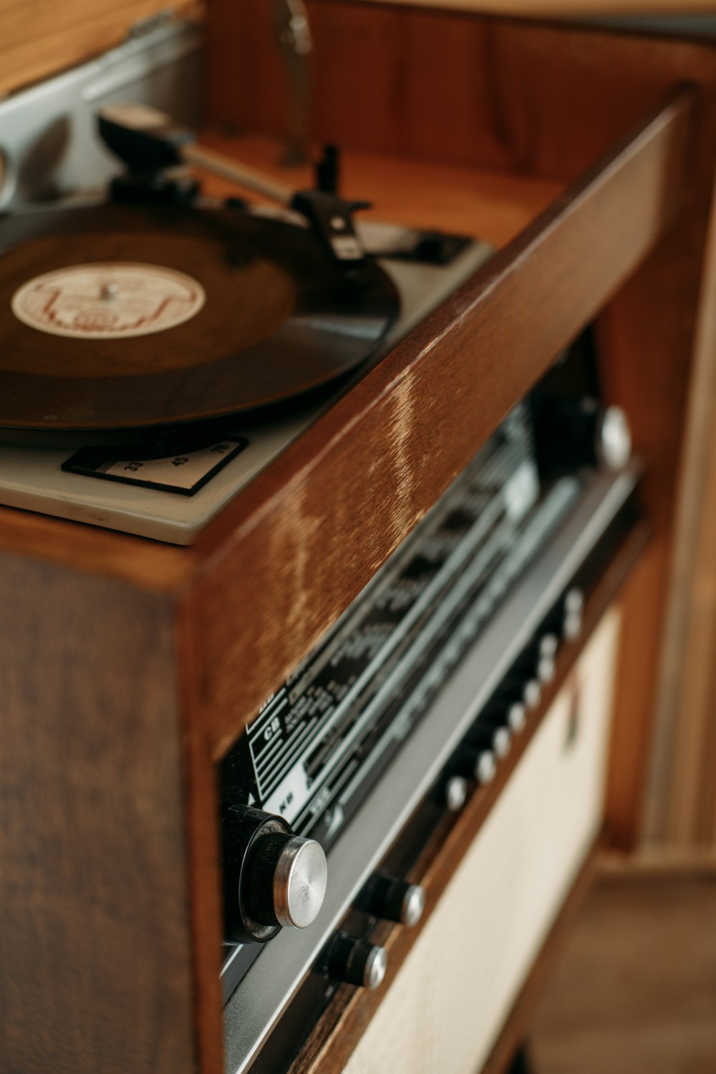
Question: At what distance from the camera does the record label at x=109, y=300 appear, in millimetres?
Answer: approx. 874 millimetres

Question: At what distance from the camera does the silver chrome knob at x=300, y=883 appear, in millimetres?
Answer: approx. 752 millimetres

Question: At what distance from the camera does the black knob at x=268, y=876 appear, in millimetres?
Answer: approx. 749 millimetres

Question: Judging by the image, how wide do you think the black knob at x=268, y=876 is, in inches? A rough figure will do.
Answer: approx. 2 inches

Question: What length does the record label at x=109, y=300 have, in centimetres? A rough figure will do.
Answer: approx. 9 centimetres

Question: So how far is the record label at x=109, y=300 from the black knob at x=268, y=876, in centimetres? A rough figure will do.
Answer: approx. 29 centimetres

